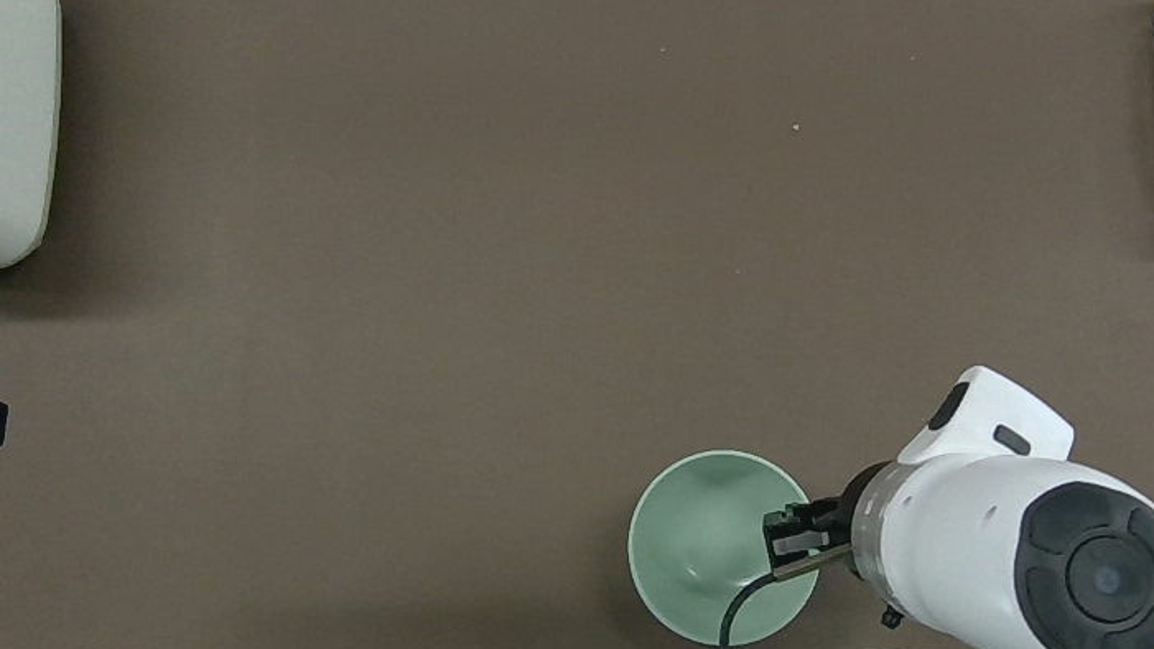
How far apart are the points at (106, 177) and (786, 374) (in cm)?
55.4
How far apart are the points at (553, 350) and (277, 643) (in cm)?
30.1
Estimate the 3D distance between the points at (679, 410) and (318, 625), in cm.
31.3
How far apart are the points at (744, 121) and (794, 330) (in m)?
0.17
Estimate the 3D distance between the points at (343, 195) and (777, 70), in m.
0.35
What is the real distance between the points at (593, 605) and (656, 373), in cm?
18.2
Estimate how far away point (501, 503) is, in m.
0.85
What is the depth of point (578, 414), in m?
0.86
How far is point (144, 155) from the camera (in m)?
0.88
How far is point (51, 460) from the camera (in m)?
0.85
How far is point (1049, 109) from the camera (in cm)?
88.7
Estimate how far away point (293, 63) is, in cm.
88.9
